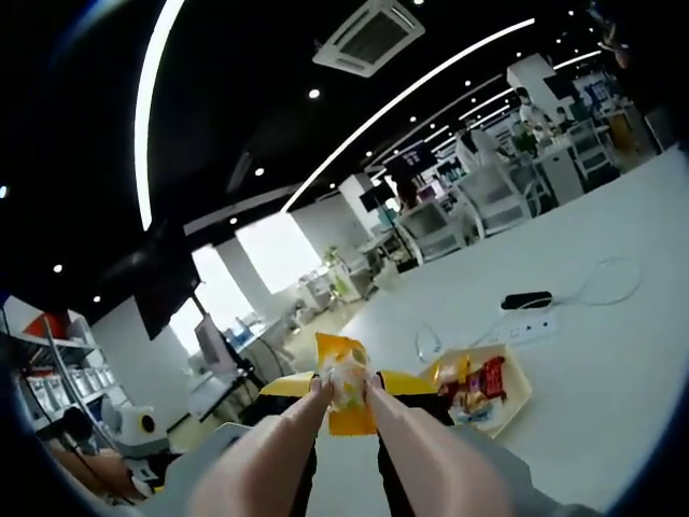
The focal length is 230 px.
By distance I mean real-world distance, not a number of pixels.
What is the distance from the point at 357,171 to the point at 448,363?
19.712 feet

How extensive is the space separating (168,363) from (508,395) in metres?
4.643

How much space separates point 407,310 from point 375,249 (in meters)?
3.353

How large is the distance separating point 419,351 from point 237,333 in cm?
239.7

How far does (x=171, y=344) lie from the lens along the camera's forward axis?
303.9 centimetres

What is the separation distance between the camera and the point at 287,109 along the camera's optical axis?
101.69 inches

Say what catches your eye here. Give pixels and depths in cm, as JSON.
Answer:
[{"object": "tray", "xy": [511, 408], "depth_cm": 18.8}, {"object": "snack packet", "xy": [342, 382], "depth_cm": 11.0}, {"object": "white power strip", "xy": [526, 325], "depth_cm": 30.8}]

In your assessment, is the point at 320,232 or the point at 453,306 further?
the point at 320,232

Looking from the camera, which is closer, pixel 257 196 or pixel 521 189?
pixel 521 189

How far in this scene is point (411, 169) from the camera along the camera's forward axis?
8.221ft

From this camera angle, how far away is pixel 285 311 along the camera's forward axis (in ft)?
16.348

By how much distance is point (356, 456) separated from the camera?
0.277m

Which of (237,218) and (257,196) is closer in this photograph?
(257,196)

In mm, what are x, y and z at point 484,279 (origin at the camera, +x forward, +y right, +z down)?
(560, 382, 36)

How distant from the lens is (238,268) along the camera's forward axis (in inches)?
183.86

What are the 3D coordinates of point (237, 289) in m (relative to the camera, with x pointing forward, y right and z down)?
(4.509, -2.416, 0.484)

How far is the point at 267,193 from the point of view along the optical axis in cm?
440.5

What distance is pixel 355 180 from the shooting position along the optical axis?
5644 mm
